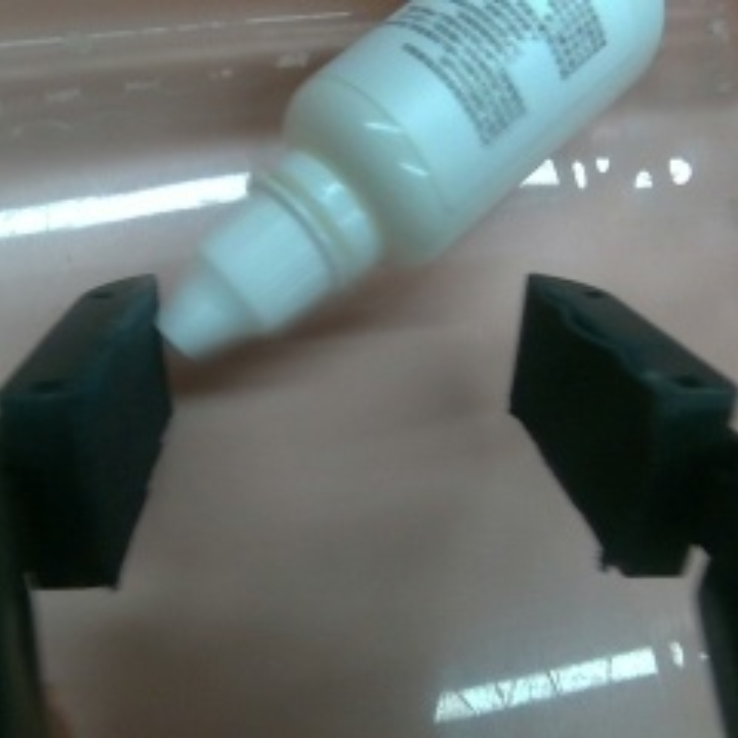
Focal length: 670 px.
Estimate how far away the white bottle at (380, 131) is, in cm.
8.9
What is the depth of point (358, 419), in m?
0.109
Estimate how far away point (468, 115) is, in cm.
8.5
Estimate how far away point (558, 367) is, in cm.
9.0
